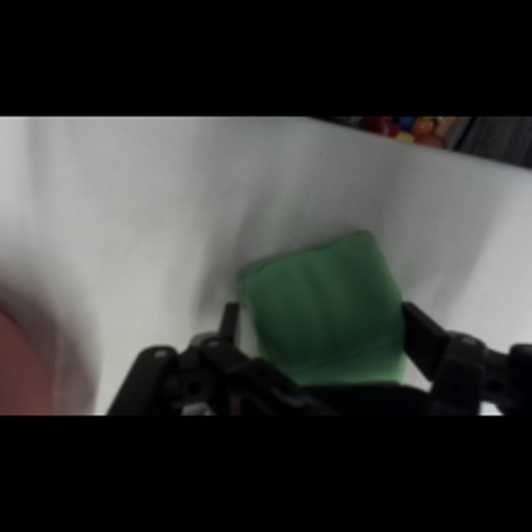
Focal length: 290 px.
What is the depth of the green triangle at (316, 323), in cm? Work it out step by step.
True size ≈ 7.3 cm
Edges: (260, 340), (401, 299)
Size in the image = √((401 − 260)² + (340 − 299)²) = 147 px
Distance from the camera = focal length × true size ÷ size in the image = 290 × 7.3 ÷ 147 = 14.4 cm
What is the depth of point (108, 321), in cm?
17.1
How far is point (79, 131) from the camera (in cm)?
14.9
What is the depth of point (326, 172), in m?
0.156
